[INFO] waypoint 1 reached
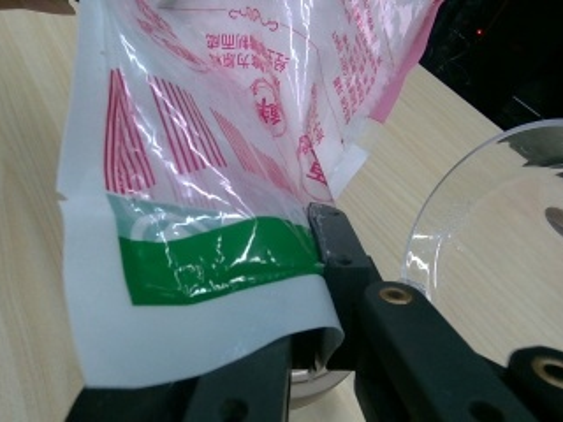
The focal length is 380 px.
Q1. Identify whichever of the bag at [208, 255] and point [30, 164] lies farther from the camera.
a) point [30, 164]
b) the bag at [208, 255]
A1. a

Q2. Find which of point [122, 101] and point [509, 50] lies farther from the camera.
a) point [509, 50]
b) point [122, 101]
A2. a

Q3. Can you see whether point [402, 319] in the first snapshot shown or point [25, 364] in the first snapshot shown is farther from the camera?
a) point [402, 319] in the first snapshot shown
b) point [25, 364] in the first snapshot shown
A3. b

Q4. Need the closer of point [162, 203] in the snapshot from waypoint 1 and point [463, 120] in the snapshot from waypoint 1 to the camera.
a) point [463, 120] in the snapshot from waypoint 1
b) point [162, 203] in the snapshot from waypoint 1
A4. b

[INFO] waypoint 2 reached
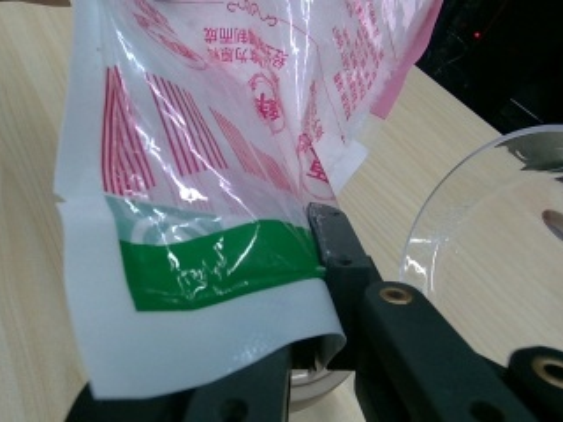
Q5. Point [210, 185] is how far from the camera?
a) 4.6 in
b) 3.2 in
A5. b

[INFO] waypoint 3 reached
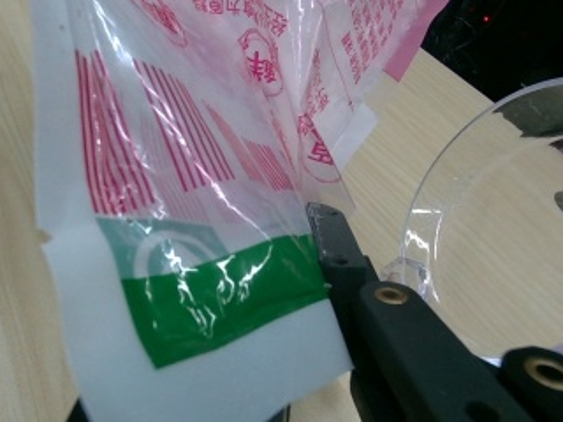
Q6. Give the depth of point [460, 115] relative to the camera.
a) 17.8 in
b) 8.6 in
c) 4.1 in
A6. a

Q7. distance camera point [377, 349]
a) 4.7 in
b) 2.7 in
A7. b

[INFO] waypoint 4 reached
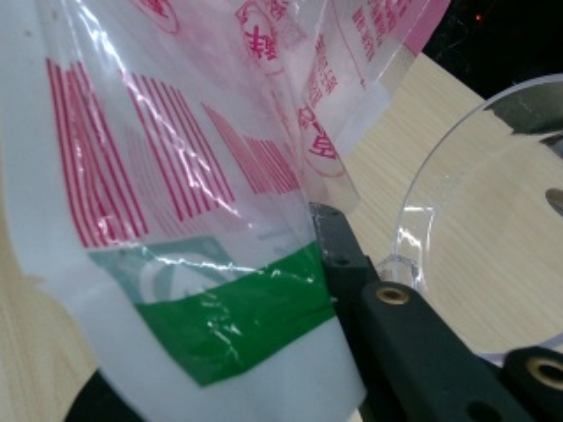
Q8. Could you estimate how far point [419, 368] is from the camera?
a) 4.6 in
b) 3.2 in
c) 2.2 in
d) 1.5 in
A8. c

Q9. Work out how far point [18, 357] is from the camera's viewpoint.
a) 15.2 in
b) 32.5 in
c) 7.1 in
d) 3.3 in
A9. c

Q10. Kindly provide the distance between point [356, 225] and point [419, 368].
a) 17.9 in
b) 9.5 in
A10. b

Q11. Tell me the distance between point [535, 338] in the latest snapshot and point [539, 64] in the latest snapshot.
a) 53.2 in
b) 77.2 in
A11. b

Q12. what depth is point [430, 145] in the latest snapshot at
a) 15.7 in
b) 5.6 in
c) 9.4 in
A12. a

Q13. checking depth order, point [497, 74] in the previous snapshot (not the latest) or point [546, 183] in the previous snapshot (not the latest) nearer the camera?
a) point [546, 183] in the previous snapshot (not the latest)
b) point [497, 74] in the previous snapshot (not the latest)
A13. a

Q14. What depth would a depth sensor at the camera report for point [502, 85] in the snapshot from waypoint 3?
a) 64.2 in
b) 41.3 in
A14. a

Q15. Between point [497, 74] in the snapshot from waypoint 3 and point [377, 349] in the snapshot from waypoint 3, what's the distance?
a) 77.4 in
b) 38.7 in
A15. a

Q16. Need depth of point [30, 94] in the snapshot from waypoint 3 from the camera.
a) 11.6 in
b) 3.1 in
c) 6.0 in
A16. a

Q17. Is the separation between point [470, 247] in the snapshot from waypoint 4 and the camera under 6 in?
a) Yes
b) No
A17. b

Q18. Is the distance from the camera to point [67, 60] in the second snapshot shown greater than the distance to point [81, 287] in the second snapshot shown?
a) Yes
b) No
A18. a

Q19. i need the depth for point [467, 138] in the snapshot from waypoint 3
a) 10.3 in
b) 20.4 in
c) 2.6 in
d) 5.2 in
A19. d

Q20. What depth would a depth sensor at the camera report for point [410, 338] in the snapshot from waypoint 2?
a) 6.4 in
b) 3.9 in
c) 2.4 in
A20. c

